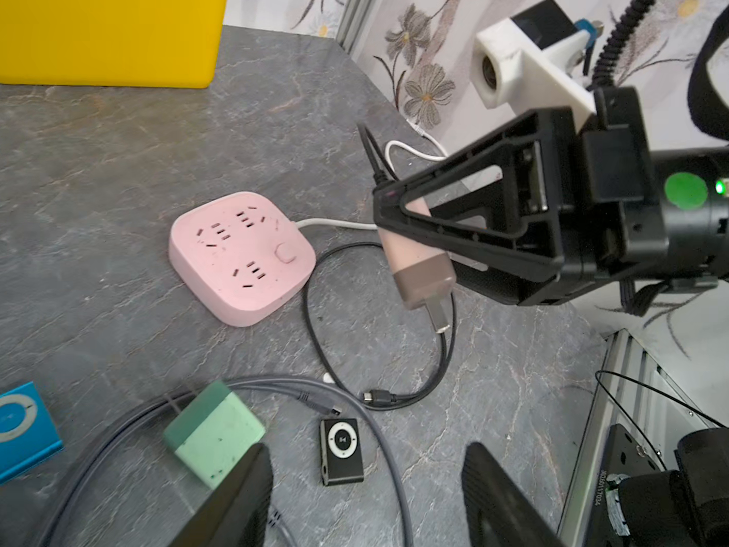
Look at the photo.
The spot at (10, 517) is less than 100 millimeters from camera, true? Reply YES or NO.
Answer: NO.
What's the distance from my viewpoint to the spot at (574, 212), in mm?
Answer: 133 millimeters.
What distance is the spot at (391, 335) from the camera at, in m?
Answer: 0.350 meters.
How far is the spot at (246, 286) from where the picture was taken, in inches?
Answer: 10.5 inches.
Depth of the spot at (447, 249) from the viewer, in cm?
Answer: 15.3 centimeters.
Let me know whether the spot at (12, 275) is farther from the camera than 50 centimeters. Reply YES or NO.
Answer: NO.
